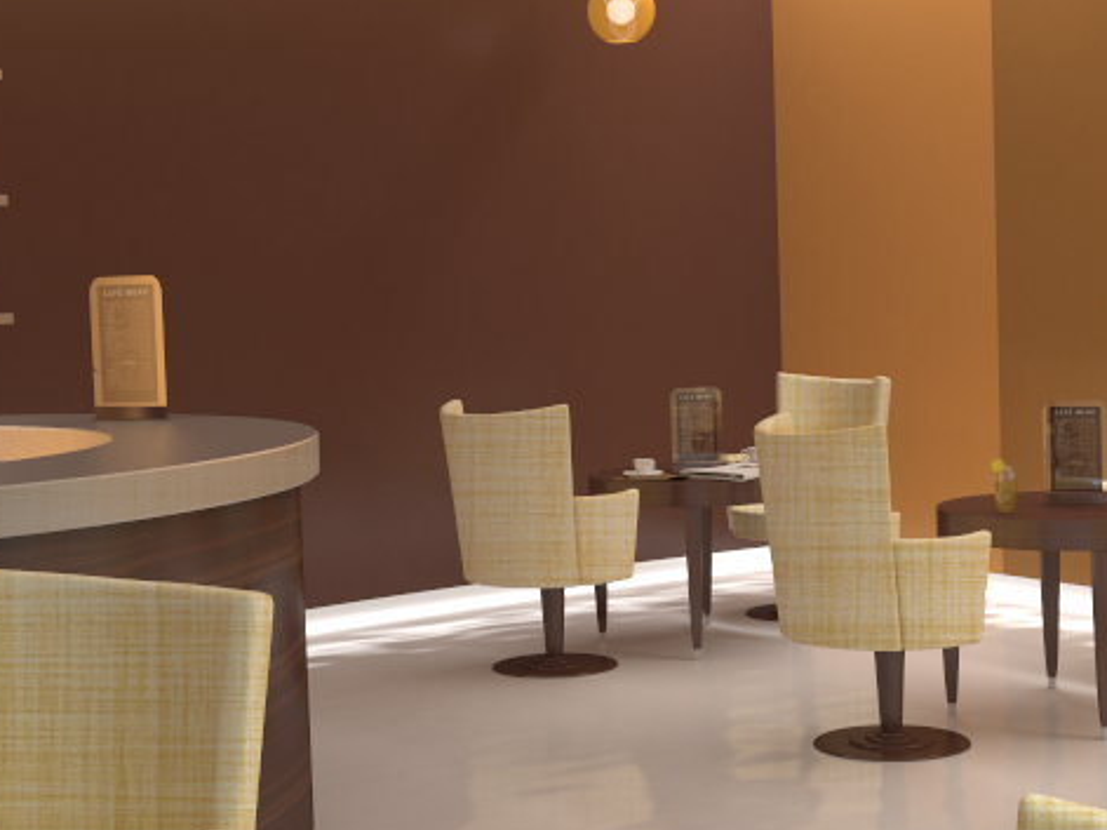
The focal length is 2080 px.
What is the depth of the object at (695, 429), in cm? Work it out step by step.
Endpoints: (695, 386), (698, 466)
Physical size ≈ 32.1 cm
Size in the image = √((698 - 695)² + (466 - 386)²) = 80 px
Depth = focal length × physical size / size in the image = 2080 × 32.1 / 80 = 834.6 cm
